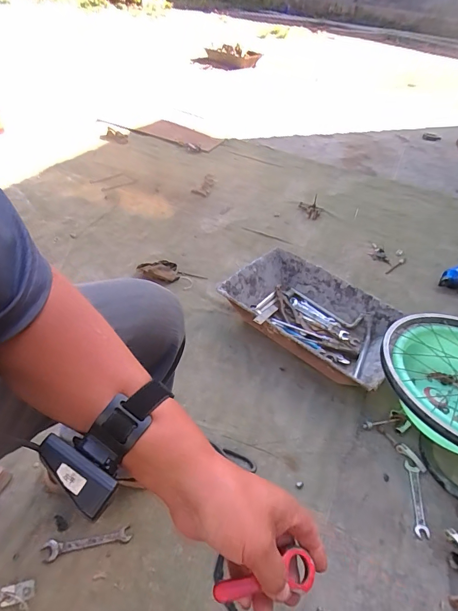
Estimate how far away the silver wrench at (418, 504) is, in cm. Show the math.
Edge pixels: (410, 459), (422, 539)
Actual size across the line of sight ≈ 16.8 cm
Apparent size = √((422 - 410)² + (539 - 459)²) = 81 px
Focal length ≈ 370 px
Distance from the camera = focal length · actual size / apparent size = 370 · 16.8 / 81 = 76.7 cm
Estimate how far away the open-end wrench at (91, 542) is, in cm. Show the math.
Edge pixels: (40, 550), (130, 527)
Actual size across the line of sight ≈ 16.6 cm
Apparent size = √((130 - 40)² + (550 - 527)²) = 93 px
Distance from the camera = focal length · actual size / apparent size = 370 · 16.6 / 93 = 66.0 cm
